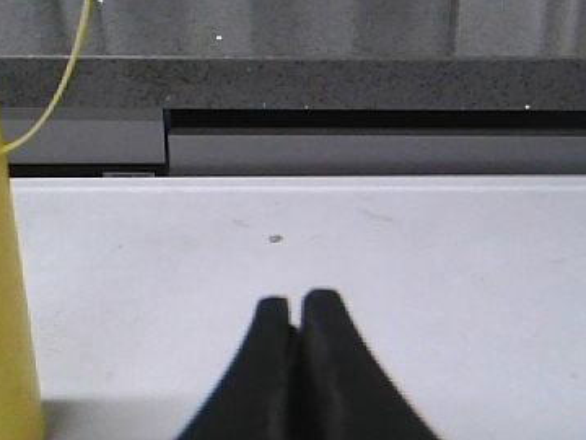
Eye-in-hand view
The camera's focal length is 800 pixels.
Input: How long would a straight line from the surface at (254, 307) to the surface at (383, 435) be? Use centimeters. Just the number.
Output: 38
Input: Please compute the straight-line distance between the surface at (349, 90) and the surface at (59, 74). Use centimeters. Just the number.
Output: 21
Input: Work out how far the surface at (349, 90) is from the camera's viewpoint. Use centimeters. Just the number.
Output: 56
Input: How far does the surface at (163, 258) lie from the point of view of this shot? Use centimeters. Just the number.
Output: 50
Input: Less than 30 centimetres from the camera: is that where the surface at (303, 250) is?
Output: no
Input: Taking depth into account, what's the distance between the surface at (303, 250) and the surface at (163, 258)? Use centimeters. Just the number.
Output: 9
